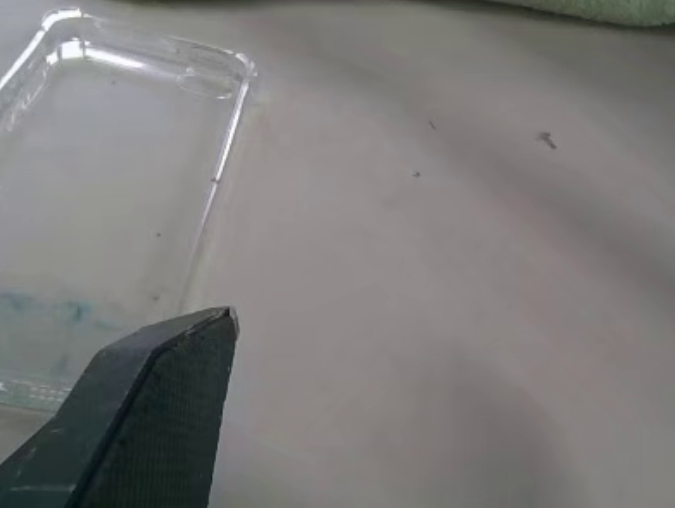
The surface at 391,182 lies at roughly 18.2 cm from the camera.
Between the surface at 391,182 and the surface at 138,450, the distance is 12.5 cm.
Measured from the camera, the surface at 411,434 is 12.9 cm away.
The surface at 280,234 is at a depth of 16.0 cm.
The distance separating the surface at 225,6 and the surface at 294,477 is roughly 15.9 cm.
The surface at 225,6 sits 22.3 cm from the camera.
